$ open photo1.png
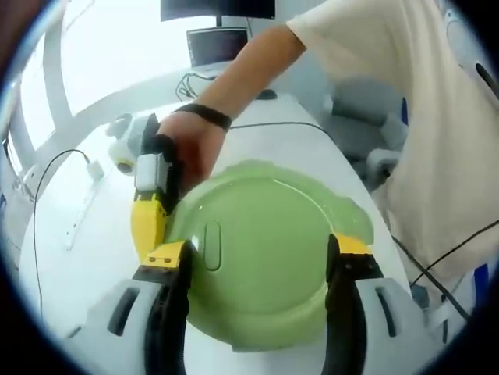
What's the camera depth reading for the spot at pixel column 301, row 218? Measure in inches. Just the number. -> 5.2
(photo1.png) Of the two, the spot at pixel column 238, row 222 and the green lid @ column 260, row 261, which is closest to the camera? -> green lid @ column 260, row 261
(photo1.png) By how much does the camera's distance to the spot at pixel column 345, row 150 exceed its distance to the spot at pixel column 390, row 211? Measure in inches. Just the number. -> 19.8
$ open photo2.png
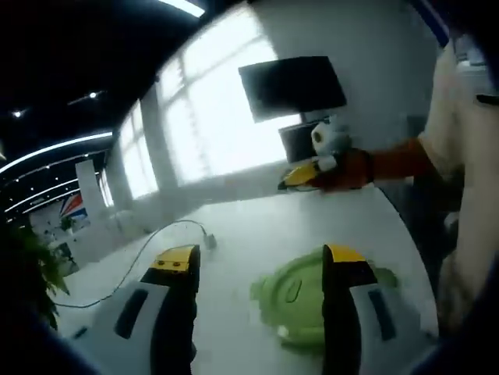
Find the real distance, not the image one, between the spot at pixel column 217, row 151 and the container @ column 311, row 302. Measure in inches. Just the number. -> 66.0
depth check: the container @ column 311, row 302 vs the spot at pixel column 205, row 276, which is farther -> spot at pixel column 205, row 276
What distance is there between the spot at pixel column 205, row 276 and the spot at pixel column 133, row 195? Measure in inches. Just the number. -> 148.6
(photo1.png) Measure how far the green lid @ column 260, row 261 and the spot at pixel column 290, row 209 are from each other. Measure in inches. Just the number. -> 2.0
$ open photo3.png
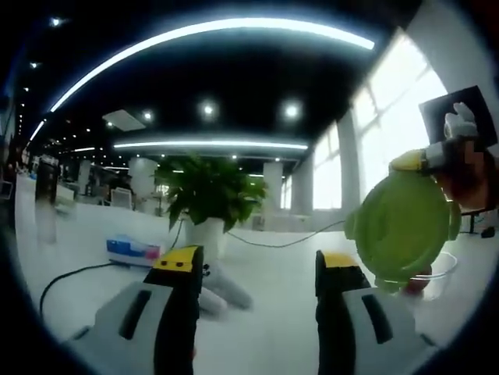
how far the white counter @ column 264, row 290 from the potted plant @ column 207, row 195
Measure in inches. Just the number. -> 10.5
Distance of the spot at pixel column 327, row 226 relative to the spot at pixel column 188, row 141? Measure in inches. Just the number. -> 163.2
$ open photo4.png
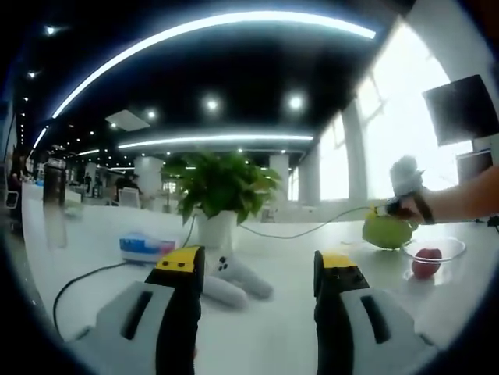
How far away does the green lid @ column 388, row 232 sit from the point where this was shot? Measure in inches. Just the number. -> 10.9
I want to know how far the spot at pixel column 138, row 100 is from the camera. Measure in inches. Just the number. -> 104.7
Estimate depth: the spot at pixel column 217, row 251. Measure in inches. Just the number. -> 17.7
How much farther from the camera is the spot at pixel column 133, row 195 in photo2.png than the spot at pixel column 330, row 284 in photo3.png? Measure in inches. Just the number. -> 116.6
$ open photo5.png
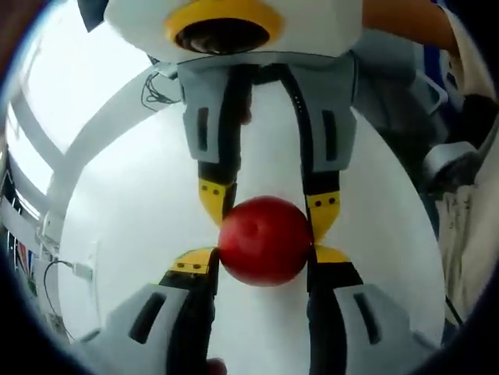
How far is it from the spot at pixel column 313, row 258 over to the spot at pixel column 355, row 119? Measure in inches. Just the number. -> 3.4
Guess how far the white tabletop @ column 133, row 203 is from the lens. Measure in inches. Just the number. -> 9.3
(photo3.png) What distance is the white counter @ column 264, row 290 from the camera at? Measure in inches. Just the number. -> 10.7
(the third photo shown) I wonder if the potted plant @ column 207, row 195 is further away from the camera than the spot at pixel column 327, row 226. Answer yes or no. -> No
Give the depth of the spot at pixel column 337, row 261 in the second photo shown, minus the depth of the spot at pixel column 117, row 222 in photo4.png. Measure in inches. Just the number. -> -19.6
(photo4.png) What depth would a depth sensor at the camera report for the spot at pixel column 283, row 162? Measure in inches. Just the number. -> 220.6
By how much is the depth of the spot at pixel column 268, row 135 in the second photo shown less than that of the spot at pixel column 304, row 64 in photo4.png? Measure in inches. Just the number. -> 28.0
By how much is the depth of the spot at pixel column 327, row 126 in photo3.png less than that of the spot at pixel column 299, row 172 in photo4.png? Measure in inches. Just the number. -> 75.9
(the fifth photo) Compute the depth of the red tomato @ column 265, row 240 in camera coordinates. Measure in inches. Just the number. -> 3.9
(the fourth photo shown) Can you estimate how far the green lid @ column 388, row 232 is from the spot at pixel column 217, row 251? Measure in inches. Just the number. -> 18.2
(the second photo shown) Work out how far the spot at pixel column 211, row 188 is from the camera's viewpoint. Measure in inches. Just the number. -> 72.4
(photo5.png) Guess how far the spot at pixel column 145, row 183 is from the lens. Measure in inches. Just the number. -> 10.0
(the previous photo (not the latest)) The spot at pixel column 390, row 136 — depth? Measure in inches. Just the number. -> 57.7
